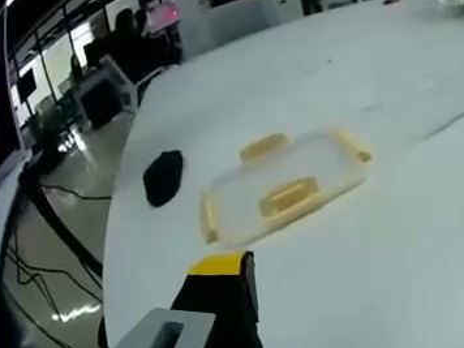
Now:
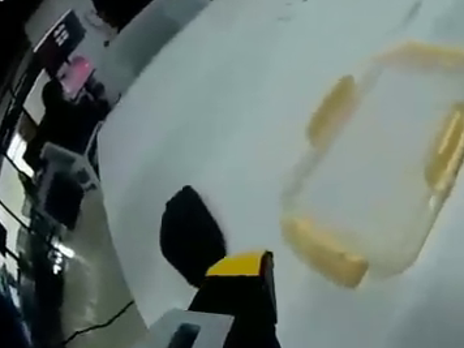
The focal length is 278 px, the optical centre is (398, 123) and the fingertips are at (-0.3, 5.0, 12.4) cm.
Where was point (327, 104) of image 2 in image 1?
[262, 144]
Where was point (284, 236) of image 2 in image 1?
[199, 205]
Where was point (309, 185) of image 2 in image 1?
[229, 186]
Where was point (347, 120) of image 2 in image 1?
[273, 159]
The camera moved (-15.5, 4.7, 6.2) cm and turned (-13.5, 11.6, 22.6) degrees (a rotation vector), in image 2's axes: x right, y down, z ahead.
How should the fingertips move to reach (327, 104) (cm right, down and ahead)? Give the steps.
In image 1: (262, 144)
Lens distortion: too large to triangulate
Depth ≈ 20.0 cm
Right of the camera = (x - centre x) * depth / focal length = (327 - 398) * 20.0 / 278 = -5.1 cm
Down from the camera = (y - centre y) * depth / focal length = (104 - 123) * 20.0 / 278 = -1.4 cm
From the fingertips = (right, down, depth) - fingertips = (-5.1, -1.4, 20.0) - (-0.3, 5.0, 12.4) = (-4.8, -6.4, 7.6) cm
Is that point where the fingertips would close? no
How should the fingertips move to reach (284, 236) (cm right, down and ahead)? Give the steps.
In image 1: (199, 205)
Lens distortion: too large to triangulate
Depth ≈ 17.5 cm
Right of the camera ≈ -8.1 cm
Down from the camera ≈ 8.1 cm
From the fingertips = (right, down, depth) - fingertips = (-8.1, 8.1, 17.5) - (-0.3, 5.0, 12.4) = (-7.8, 3.1, 5.1) cm
Is that point where the fingertips would close? no
